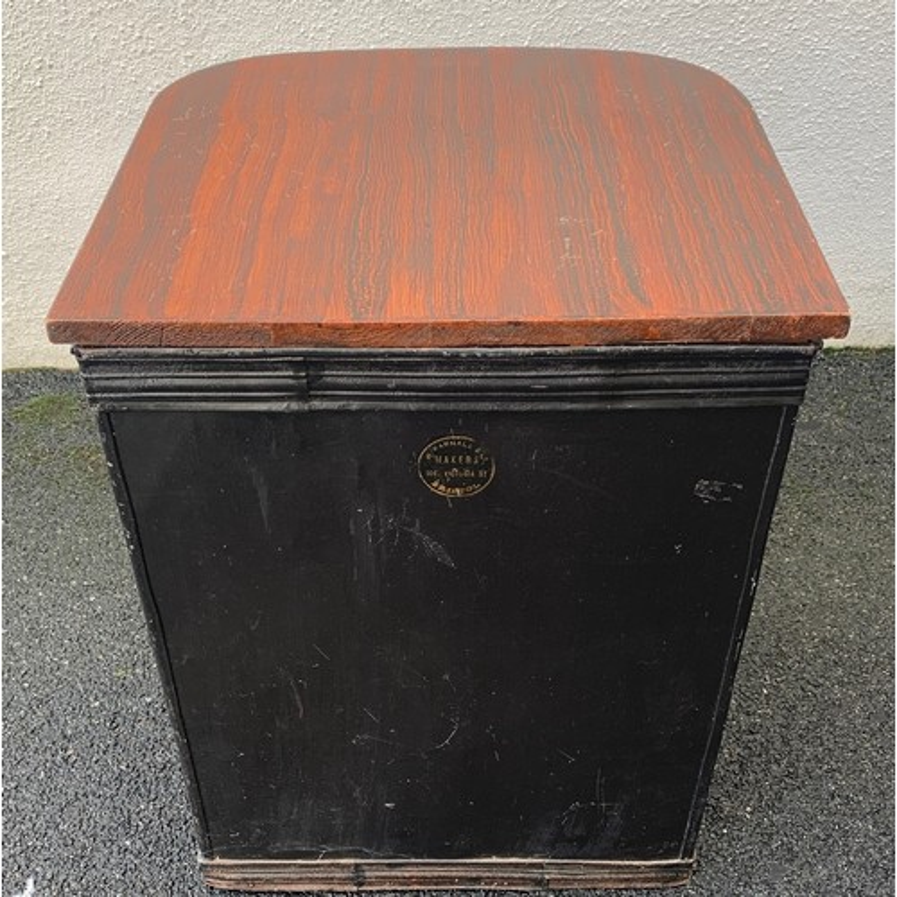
So which is further, the surface at column 867, row 686 or the red-brown stained wood at pixel column 451, row 210?
The surface at column 867, row 686

So is the gold lettering on label at pixel column 456, row 467 further from the camera than 7.5 feet, would you say?
No

camera to the surface at column 768, row 702 longer than camera to the surface at column 756, row 156?
Yes

How far away from the viewer does the surface at column 209, row 505 sit?
4 feet

Tell me how far into the scene the black metal container at pixel column 449, row 600 sits, measured from the camera.
4 feet

What distance separates the gold lettering on label at pixel column 456, row 467 from the surface at column 768, row 702?
2 feet

